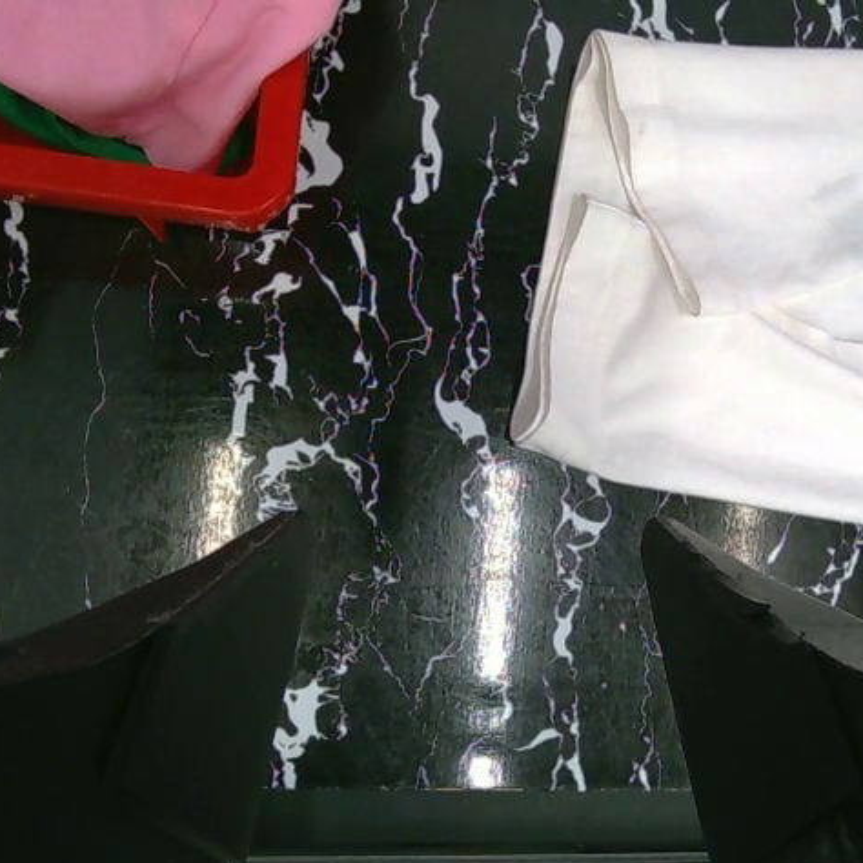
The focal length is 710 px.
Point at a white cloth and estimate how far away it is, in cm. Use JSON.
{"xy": [802, 299], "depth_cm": 36.4}
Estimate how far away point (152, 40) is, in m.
0.237
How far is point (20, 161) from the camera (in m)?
0.230
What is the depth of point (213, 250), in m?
0.316
